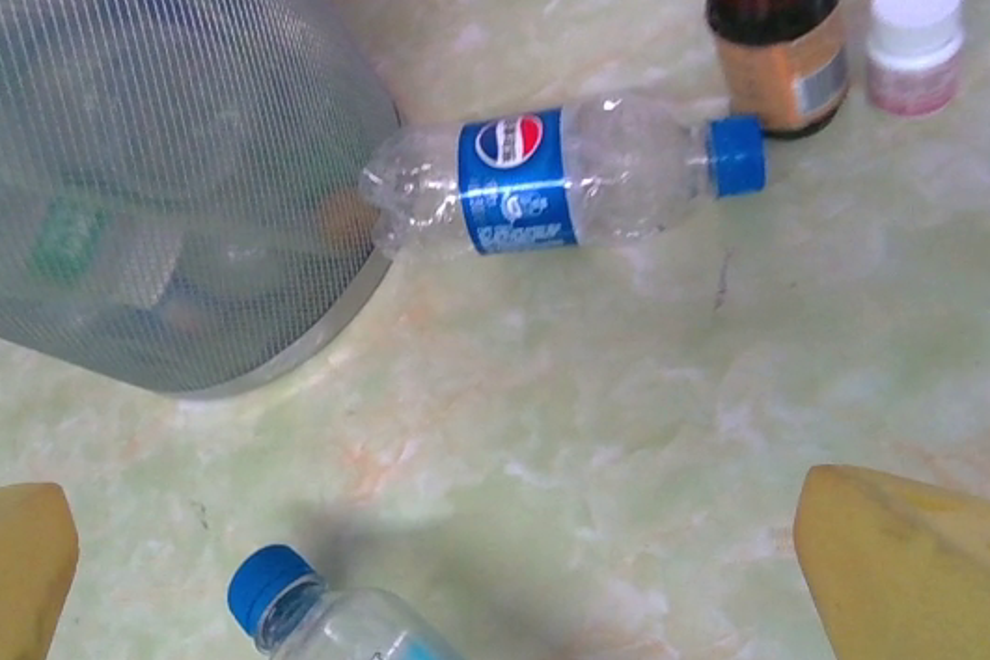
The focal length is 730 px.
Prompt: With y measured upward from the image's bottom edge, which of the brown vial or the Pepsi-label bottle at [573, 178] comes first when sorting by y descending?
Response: the brown vial

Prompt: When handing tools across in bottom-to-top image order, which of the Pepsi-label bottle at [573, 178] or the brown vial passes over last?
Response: the brown vial

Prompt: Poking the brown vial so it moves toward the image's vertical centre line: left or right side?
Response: right

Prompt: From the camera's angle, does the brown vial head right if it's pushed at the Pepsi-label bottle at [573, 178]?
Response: no

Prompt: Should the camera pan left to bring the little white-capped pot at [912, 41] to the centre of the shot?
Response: no

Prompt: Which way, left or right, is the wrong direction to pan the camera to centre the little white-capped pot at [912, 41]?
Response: left

